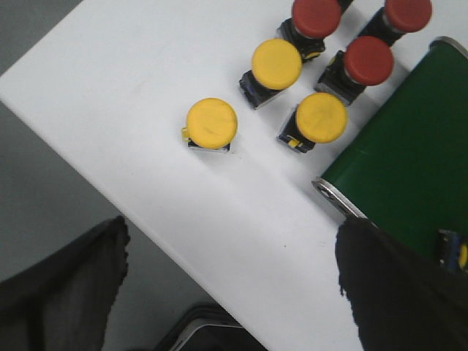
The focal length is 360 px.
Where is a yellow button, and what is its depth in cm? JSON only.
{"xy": [276, 62], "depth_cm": 26.6}
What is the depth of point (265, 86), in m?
0.269
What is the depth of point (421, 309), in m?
0.072
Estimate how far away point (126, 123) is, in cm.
32.7
